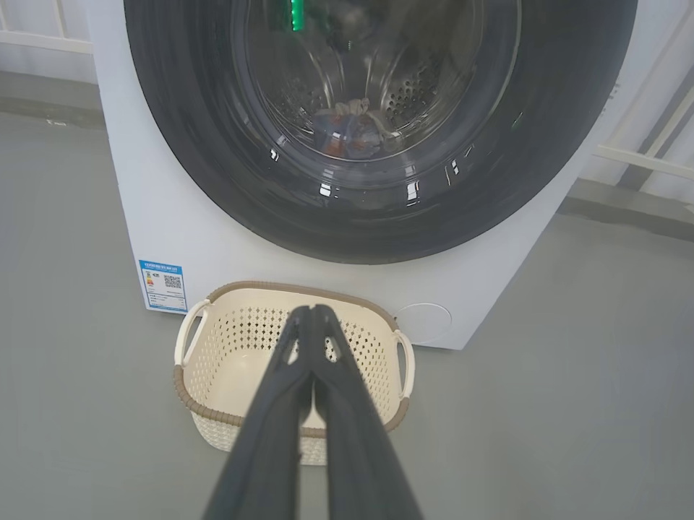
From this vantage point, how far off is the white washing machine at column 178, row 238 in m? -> about 0.489 meters
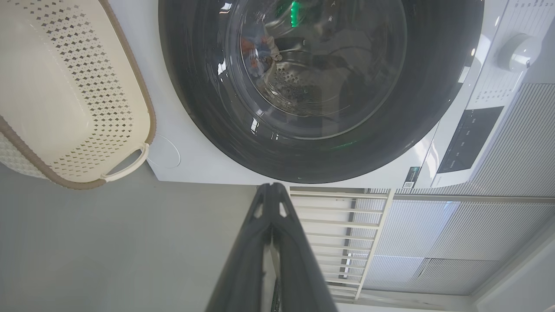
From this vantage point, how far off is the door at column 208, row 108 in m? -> about 0.388 meters
